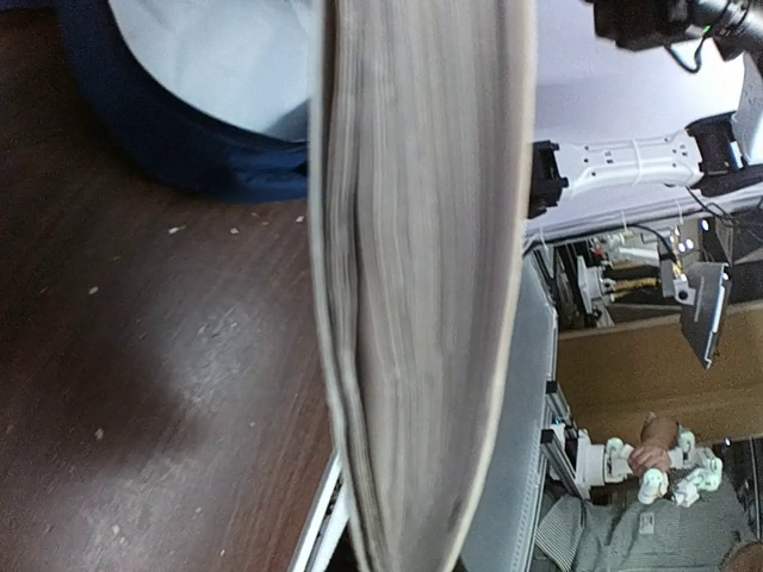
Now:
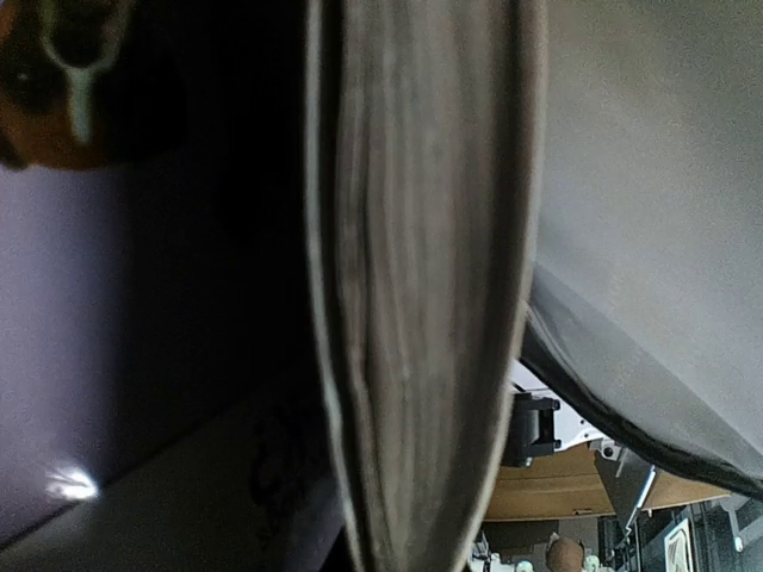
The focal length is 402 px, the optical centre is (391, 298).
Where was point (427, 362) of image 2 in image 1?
moved
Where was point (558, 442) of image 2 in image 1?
[566, 183]
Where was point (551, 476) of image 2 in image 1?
[659, 395]
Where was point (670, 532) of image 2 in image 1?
out of view
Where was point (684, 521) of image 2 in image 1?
out of view
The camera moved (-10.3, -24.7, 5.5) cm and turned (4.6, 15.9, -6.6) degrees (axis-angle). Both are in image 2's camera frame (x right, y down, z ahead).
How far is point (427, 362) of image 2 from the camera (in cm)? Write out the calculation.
Same point in image 1: it moved, so can't triangulate
Depth ≈ 4.2 cm
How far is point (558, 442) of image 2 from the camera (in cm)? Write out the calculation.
Same point in image 1: (566, 183)
Lens distortion: too large to triangulate
Depth ≈ 41.8 cm
